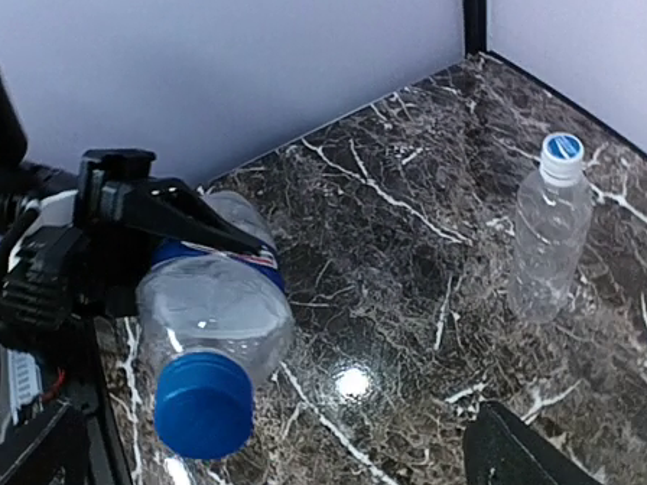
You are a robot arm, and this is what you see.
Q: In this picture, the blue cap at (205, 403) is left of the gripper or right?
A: The answer is left.
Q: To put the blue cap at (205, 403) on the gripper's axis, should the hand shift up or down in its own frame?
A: Move down.
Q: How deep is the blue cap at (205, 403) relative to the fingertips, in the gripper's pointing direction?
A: Something like 3.0 centimetres.
